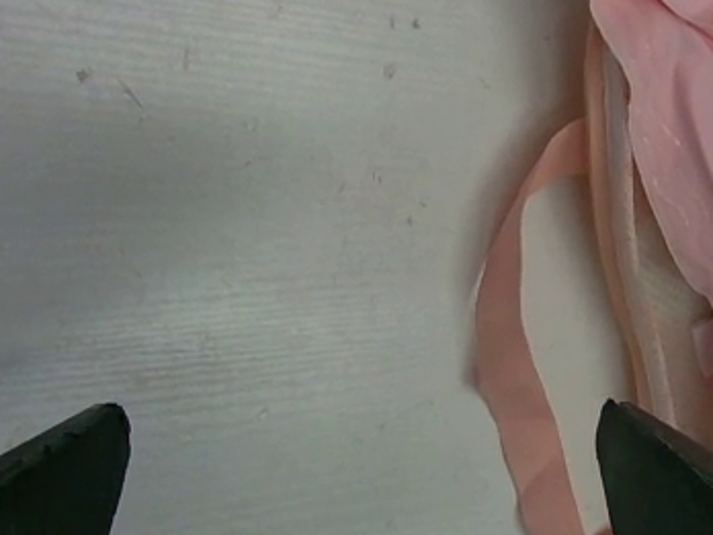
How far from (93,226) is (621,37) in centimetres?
15.7

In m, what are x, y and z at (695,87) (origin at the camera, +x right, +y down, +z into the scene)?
(0.107, -0.057, 0.243)

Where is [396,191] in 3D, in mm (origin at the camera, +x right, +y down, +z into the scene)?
(12, -23, 241)

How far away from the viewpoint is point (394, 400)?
25.6cm

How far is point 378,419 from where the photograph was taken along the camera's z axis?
254 mm

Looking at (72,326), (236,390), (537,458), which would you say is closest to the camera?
(72,326)

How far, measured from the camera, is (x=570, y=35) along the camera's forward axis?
0.849ft

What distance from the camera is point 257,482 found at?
0.784ft

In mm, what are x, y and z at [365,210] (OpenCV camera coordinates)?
(3, -17, 237)

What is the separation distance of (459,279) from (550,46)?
0.081m

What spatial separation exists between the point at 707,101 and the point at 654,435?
165 mm

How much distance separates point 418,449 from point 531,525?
6.6cm

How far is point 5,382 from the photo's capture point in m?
0.202

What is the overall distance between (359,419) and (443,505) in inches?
2.01

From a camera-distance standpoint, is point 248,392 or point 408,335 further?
point 408,335

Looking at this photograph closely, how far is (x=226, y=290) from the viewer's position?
0.223 meters

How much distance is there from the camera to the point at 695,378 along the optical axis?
294mm

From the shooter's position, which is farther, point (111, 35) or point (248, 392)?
point (248, 392)

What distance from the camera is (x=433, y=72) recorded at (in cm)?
23.8

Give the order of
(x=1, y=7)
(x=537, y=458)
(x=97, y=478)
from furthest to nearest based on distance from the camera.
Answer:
(x=537, y=458), (x=1, y=7), (x=97, y=478)

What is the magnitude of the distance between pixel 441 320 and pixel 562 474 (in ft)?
0.285

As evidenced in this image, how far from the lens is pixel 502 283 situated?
0.263 metres

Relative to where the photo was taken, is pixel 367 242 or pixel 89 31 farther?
pixel 367 242
